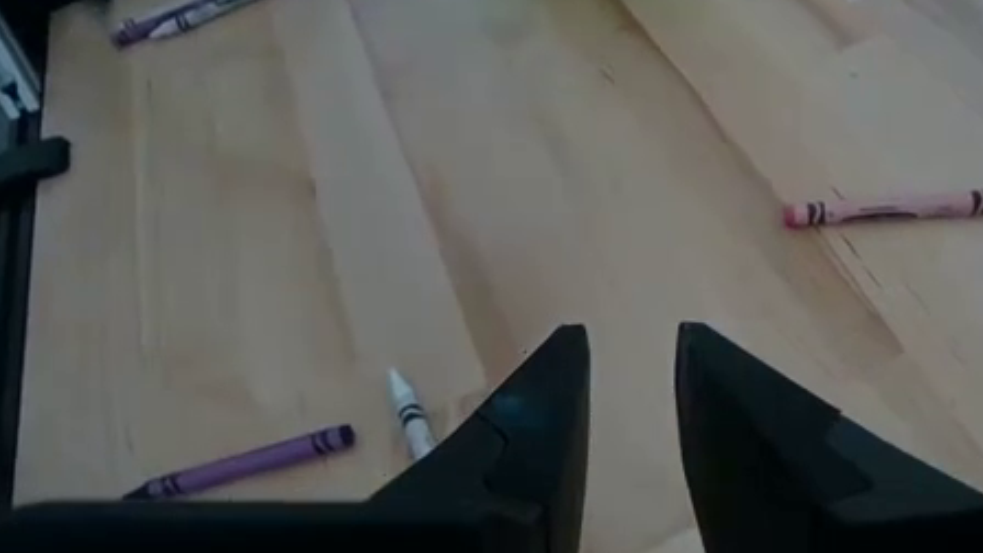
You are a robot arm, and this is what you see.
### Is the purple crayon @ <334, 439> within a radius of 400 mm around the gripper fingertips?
yep

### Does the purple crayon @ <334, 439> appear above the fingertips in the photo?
nope

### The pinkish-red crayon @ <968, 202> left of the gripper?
nope

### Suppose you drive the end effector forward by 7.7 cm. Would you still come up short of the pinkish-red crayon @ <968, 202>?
yep

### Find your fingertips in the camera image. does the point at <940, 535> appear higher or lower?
lower

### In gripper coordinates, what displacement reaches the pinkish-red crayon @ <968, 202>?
143 mm right, 32 mm down, 163 mm forward

